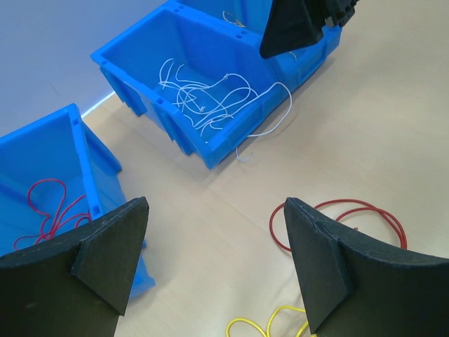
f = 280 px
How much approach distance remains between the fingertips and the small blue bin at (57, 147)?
approximately 18.1 centimeters

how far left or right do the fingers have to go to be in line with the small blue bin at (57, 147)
left 22.6 centimeters

